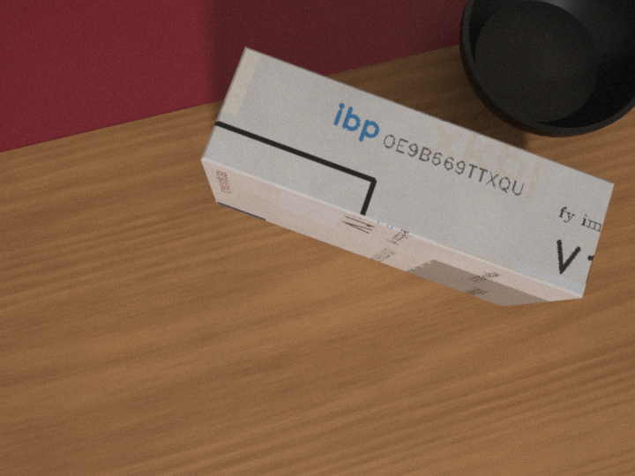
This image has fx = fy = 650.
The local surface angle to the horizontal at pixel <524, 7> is 0 degrees.
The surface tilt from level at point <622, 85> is 65 degrees.
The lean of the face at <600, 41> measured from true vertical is 42 degrees.
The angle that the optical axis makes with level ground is 81 degrees.
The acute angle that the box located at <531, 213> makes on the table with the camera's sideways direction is 19 degrees.
